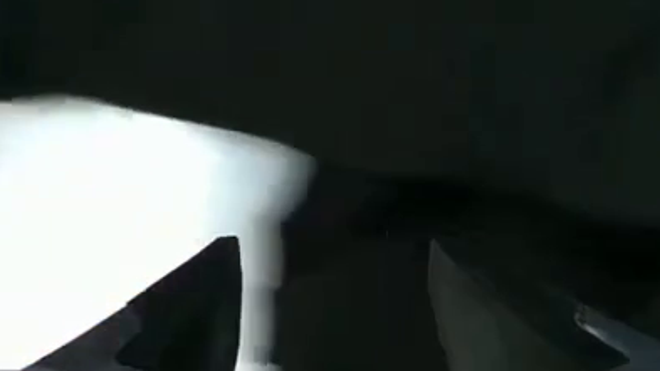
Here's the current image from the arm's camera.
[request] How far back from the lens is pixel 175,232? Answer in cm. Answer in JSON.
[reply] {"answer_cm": 22.9}
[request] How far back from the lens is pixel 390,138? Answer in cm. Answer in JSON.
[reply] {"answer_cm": 22.9}
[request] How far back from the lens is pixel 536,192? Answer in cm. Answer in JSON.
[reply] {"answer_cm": 22.7}
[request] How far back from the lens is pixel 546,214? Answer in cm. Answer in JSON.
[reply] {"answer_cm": 22.8}
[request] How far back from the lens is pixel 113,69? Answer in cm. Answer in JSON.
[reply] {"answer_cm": 22.0}
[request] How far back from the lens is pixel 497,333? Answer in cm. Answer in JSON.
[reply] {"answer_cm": 7.8}
